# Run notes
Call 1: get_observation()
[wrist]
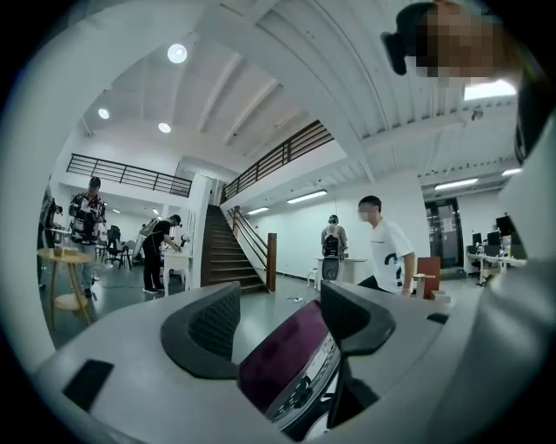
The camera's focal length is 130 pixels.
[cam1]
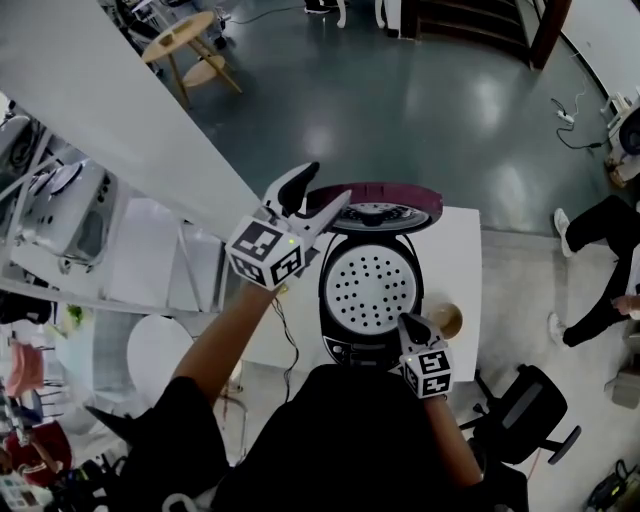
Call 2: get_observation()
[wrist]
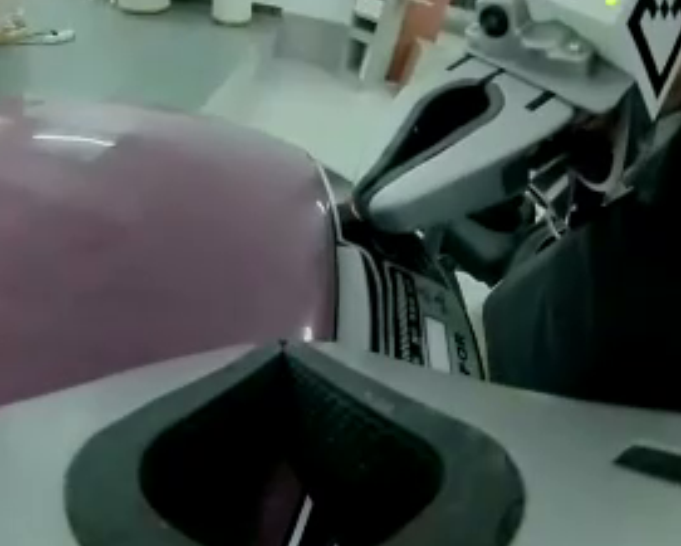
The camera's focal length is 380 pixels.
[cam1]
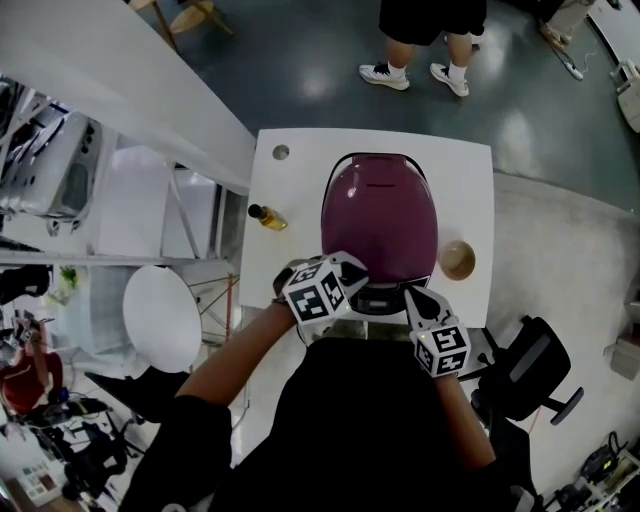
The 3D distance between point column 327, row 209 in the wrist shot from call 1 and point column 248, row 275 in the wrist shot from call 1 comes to 2.56 metres.
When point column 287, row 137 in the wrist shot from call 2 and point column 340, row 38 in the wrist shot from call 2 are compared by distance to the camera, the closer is point column 287, row 137 in the wrist shot from call 2.
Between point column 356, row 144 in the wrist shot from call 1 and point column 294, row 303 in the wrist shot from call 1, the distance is 2.73 metres.
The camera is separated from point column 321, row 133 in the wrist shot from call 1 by 2.45 metres.
